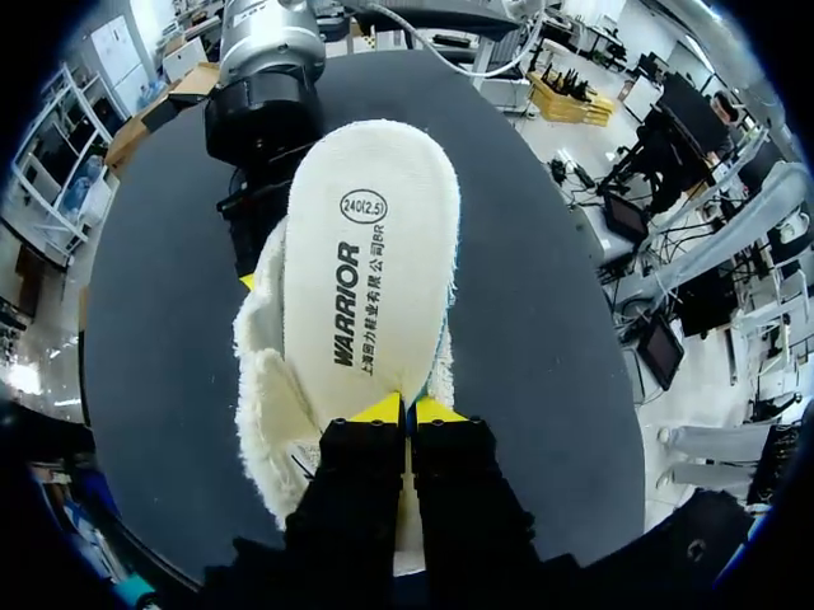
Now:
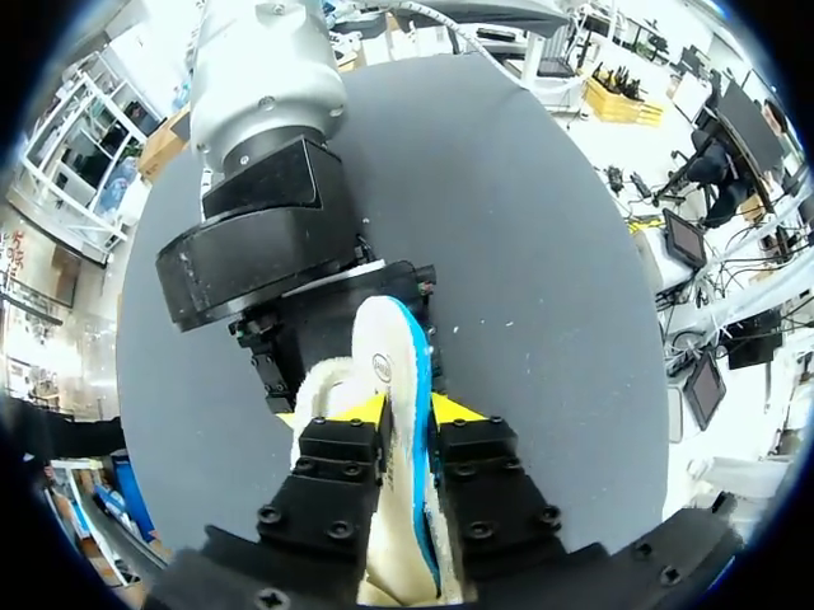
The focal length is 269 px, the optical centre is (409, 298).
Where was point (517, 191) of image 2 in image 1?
[440, 133]
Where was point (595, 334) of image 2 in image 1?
[511, 221]
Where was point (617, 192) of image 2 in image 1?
[560, 182]
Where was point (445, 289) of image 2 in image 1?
hidden
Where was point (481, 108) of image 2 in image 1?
[419, 86]
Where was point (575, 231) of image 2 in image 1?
[488, 157]
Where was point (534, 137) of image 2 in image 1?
[459, 103]
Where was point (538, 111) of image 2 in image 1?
[466, 88]
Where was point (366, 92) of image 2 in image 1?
[330, 76]
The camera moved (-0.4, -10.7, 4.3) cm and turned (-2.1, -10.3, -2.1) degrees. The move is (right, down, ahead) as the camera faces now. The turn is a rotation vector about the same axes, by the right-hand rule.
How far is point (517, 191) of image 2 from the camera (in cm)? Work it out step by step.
Same point in image 1: (440, 133)
Lens distortion: too large to triangulate
Depth by eye ≈ 21.3 cm
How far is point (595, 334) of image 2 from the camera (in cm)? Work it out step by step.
Same point in image 1: (511, 221)
Lens distortion: too large to triangulate
Depth by eye ≈ 17.3 cm
